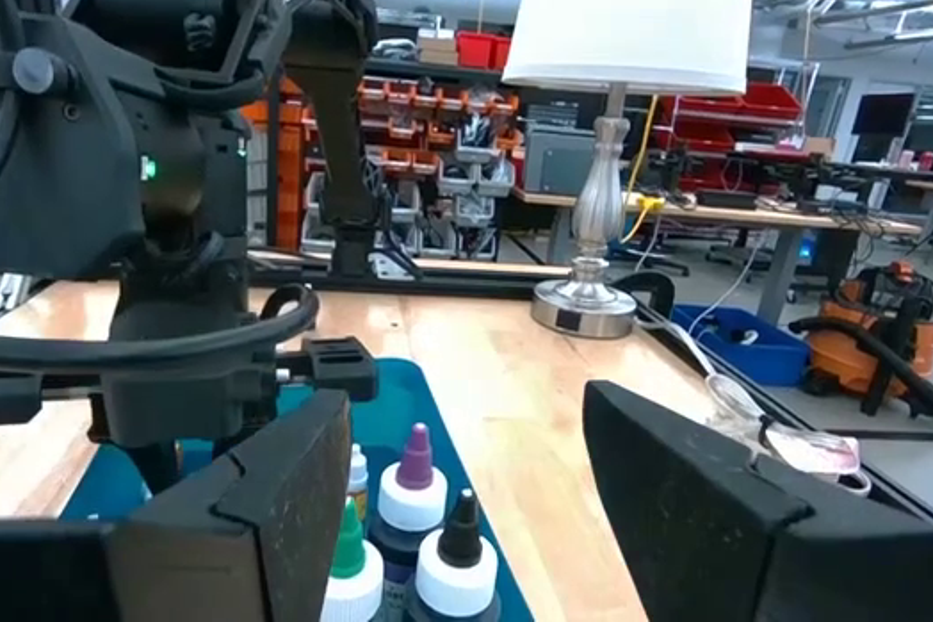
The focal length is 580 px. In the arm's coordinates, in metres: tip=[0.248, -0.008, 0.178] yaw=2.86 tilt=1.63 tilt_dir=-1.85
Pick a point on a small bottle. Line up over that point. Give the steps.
Small bottle: at (353, 594)
Going straight down, the gripper lands: below the picture
Error right in the picture ≈ -0.021 m
Error up in the picture ≈ 0.048 m
Picture right, in the arm's axes = (cos(yaw), sin(yaw)) = (cos(2.86), sin(2.86)) = (-0.961, 0.278)
Picture up, in the arm's axes = (-sin(yaw), cos(yaw)) = (-0.278, -0.961)
Move = error right × picture right + error up × picture up = -0.021 × (-0.961, 0.278) + 0.048 × (-0.278, -0.961) = (0.007, -0.052) m
Goal = tip + move = (0.248, -0.008) + (0.007, -0.052) = (0.255, -0.060) m
Distance to move = √(0.007² + (-0.052)²) = 0.052 m
Lined up before moving (within 0.02 m)? 0.052 ≥ 0.02, so no
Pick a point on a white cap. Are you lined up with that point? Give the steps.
White cap: at (456, 589)
Going straight down, the gripper lands: below the picture
Error right in the picture ≈ 0.012 m
Error up in the picture ≈ 0.053 m
Picture right, in the arm's axes = (cos(yaw), sin(yaw)) = (cos(2.86), sin(2.86)) = (-0.961, 0.278)
Picture up, in the arm's axes = (-sin(yaw), cos(yaw)) = (-0.278, -0.961)
Move = error right × picture right + error up × picture up = 0.012 × (-0.961, 0.278) + 0.053 × (-0.278, -0.961) = (-0.026, -0.048) m
Goal = tip + move = (0.248, -0.008) + (-0.026, -0.048) = (0.222, -0.056) m
Distance to move = √((-0.026)² + (-0.048)²) = 0.055 m
Lined up (within 0.02 m)? 0.055 ≥ 0.02, so no
